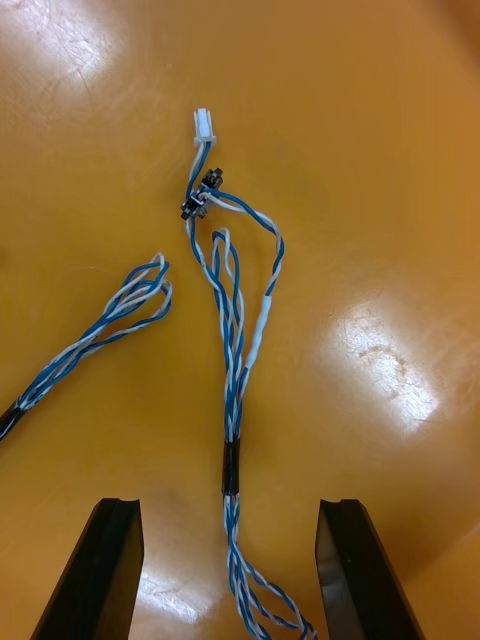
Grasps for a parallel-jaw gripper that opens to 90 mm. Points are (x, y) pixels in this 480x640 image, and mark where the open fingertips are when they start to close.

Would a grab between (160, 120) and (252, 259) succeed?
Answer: Yes

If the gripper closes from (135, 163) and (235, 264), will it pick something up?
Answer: Yes

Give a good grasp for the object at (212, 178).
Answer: [[160, 248], [244, 144]]

